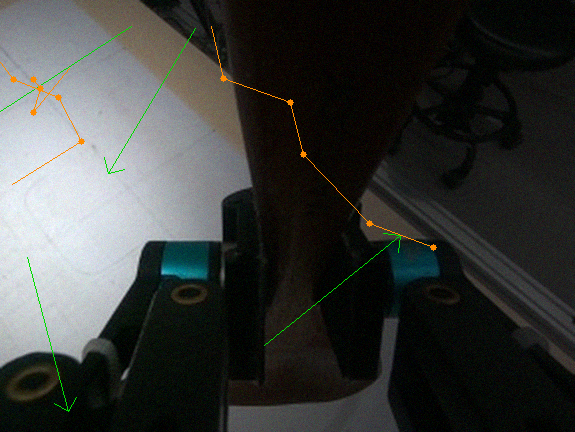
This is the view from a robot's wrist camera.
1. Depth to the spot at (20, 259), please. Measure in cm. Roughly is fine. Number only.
42
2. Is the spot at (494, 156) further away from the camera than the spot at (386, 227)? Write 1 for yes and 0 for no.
1
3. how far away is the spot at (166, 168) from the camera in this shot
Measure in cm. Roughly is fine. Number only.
49
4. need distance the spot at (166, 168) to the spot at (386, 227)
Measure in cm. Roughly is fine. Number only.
26
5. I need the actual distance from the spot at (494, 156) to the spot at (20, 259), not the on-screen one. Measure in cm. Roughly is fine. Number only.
135
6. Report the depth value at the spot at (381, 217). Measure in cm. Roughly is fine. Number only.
50
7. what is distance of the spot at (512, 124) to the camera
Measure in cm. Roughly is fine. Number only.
128
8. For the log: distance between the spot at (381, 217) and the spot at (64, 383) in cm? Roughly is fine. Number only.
47
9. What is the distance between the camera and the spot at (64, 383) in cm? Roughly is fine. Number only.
5
